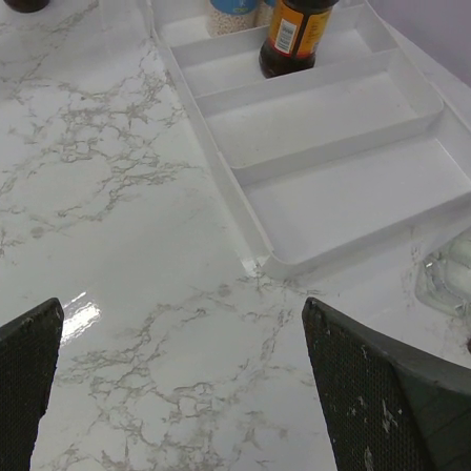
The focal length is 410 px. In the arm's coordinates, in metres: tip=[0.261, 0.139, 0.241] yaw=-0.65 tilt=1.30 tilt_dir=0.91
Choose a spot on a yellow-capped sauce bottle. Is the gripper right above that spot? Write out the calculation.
Yellow-capped sauce bottle: at (299, 23)
Spot straight below the gripper: (170, 388)
Offset right in the image ~ 0.128 m
Offset up in the image ~ 0.344 m
Image right, in the arm's axes = (cos(yaw), sin(yaw)) = (cos(-0.65), sin(-0.65)) = (0.796, -0.605)
Image up, in the arm's axes = (-sin(yaw), cos(yaw)) = (0.605, 0.796)
Move = offset right * image right + offset up * image up = 0.128 * (0.796, -0.605) + 0.344 * (0.605, 0.796) = (0.310, 0.196) m
Goal = tip + move = (0.261, 0.139) + (0.310, 0.196) = (0.571, 0.335) m
Distance to move = sqrt(0.310**2 + 0.196**2) = 0.367 m
Lined up (within 0.02 m)? 0.367 >= 0.02, so no
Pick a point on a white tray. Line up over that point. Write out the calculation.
White tray: at (329, 155)
Spot straight below the gripper: (170, 388)
Offset right in the image ~ 0.169 m
Offset up in the image ~ 0.238 m
Image right, in the arm's axes = (cos(yaw), sin(yaw)) = (cos(-0.65), sin(-0.65)) = (0.796, -0.605)
Image up, in the arm's axes = (-sin(yaw), cos(yaw)) = (0.605, 0.796)
Move = offset right * image right + offset up * image up = 0.169 * (0.796, -0.605) + 0.238 * (0.605, 0.796) = (0.279, 0.087) m
Goal = tip + move = (0.261, 0.139) + (0.279, 0.087) = (0.540, 0.226) m
Distance to move = sqrt(0.279**2 + 0.087**2) = 0.292 m
Lined up already (within 0.02 m)? 0.292 >= 0.02, so no
